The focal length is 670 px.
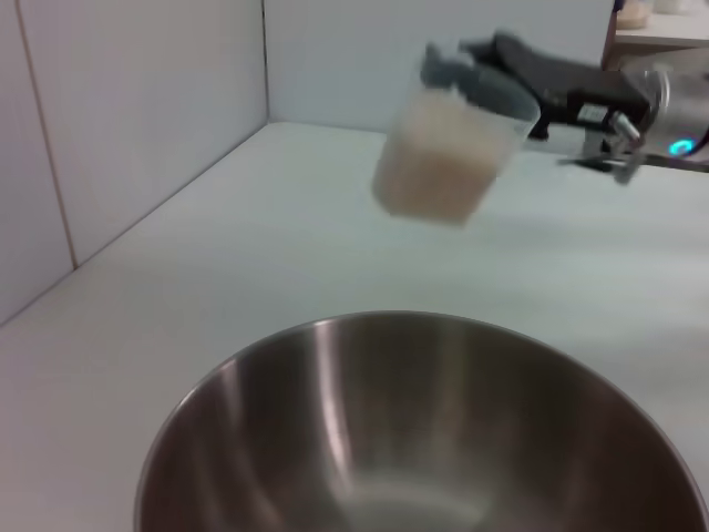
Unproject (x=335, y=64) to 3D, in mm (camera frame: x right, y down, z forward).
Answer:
(-14, -248, 824)

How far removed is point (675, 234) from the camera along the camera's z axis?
631 millimetres

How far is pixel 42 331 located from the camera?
0.495 m

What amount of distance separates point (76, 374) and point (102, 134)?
0.703ft

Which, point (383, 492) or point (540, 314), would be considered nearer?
point (383, 492)

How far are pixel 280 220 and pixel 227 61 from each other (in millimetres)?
218

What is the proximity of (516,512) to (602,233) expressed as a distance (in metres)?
0.355

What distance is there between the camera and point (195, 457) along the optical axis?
29.8 cm

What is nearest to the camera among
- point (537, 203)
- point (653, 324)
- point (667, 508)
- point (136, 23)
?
point (667, 508)

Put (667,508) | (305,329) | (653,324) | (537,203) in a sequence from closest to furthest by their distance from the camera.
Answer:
1. (667,508)
2. (305,329)
3. (653,324)
4. (537,203)

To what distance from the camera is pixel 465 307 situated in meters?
0.526

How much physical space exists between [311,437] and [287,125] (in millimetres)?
585

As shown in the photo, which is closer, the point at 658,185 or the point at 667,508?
the point at 667,508

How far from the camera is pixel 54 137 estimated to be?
514mm

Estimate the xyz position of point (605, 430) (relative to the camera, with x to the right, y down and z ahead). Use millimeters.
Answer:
(122, 76, 321)

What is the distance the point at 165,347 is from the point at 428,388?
0.206 meters

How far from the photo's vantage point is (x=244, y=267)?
574 millimetres

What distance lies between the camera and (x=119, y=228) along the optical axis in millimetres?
613

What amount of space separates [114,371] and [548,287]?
33.9cm

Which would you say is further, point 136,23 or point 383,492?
point 136,23

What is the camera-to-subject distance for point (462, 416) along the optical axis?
1.207ft

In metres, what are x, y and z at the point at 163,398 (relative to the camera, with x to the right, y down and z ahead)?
(-0.118, 0.083, 0.435)

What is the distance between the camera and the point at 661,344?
0.490 meters
